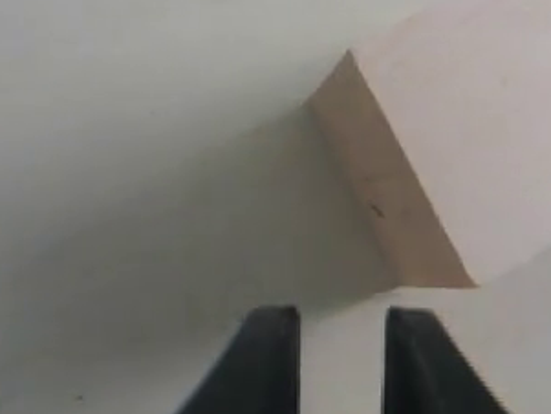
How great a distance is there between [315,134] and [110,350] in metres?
0.102

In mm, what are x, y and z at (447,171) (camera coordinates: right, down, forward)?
(48, -10, 250)

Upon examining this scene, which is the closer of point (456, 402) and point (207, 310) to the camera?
point (456, 402)

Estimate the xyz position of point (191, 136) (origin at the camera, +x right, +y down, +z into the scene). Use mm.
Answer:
(-30, -25, 320)

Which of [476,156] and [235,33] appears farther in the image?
[235,33]

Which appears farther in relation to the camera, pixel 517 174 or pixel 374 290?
pixel 374 290

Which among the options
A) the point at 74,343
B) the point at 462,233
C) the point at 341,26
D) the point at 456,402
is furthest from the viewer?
the point at 341,26

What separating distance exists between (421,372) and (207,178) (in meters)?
0.228

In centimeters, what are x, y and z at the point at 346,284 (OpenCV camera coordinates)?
(2.6, 2.8, 32.3)

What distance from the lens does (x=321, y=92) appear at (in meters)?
0.305

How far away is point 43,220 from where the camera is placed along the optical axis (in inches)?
12.25

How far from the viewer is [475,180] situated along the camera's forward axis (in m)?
0.250

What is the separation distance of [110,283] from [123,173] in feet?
0.123

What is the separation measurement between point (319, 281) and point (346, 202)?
0.098 feet

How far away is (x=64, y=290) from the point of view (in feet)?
1.018

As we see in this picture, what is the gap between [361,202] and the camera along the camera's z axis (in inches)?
12.35

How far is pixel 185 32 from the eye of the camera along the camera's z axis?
1.059 ft

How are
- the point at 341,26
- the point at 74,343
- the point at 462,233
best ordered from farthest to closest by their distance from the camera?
the point at 341,26
the point at 74,343
the point at 462,233

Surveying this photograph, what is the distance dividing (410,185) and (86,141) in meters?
0.120

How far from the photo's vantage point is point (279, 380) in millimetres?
97

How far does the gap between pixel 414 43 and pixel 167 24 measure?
4.14 inches

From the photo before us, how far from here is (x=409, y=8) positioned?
0.334 metres

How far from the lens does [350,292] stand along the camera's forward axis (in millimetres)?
323
